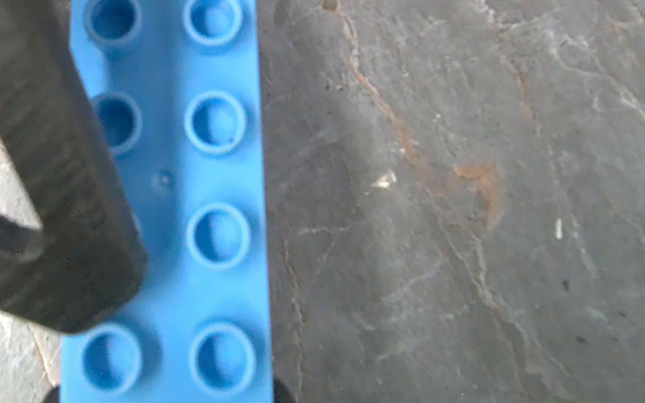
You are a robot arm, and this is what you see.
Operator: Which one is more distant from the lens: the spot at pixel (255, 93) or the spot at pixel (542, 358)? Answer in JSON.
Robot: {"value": "spot at pixel (542, 358)"}
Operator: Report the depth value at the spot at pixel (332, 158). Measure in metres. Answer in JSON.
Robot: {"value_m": 0.167}
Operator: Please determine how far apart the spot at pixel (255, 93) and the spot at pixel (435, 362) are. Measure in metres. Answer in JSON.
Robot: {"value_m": 0.115}
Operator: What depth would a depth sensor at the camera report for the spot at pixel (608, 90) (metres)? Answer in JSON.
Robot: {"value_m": 0.193}
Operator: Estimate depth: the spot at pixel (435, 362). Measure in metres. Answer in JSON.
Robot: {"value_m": 0.173}
